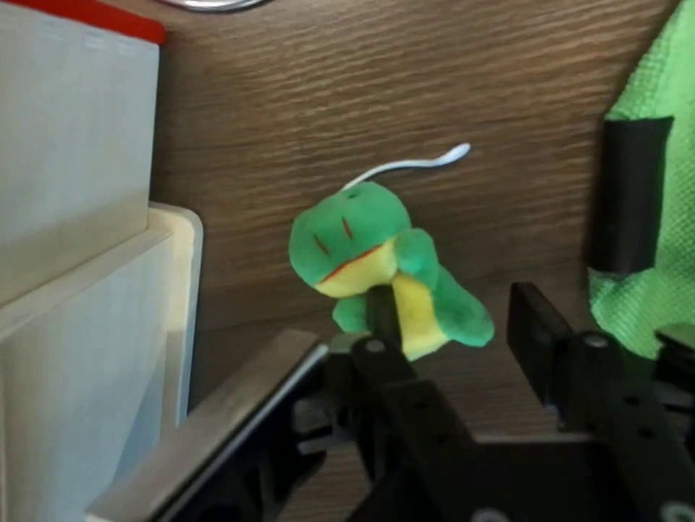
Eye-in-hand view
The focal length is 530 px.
[request] Give me the range from the camera to the green doll at [356, 235]. Use cm. Number only.
[reply] 16.3
[request] What's the distance to point [631, 412] from the camera position (cm)? Number only.
[reply] 9.2
[request] Point [585, 415] or point [405, 191]: which one is farther away from the camera?
[reply] point [405, 191]
[request] what is distance of point [277, 91] to the camera
Use cm. Number only.
[reply] 17.9
[request] What's the distance to point [534, 362] from the camera position (cm)? Number only.
[reply] 11.9
